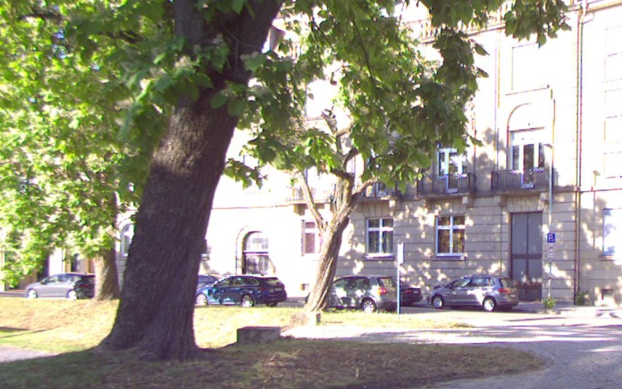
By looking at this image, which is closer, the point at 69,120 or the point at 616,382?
the point at 616,382

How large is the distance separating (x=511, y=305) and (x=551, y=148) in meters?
7.04

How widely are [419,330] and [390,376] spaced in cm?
658

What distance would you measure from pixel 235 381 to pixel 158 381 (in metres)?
0.76

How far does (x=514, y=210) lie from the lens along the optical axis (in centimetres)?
3431

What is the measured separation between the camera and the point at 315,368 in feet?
26.7

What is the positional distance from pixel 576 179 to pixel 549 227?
2633mm

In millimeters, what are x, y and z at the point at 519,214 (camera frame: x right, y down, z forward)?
(10575, 942, 34073)

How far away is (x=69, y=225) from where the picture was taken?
23443mm

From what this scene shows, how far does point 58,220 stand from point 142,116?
1539 cm

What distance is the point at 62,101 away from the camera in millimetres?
14747

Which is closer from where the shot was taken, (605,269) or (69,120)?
(69,120)

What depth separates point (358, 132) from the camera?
39.9 feet

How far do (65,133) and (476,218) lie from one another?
83.2 feet

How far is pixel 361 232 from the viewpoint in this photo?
40.1m

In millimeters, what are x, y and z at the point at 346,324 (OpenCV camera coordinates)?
(847, 2898, 15913)

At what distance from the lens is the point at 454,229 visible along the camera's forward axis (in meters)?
37.1

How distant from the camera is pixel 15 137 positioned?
23.5 meters

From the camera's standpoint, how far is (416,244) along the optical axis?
37.7 metres

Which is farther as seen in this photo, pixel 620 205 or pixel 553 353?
pixel 620 205

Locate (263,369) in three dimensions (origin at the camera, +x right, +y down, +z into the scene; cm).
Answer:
(-53, 191, 788)

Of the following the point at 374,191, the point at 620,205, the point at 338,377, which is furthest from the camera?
the point at 374,191

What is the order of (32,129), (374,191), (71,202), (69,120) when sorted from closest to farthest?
(69,120) < (32,129) < (71,202) < (374,191)
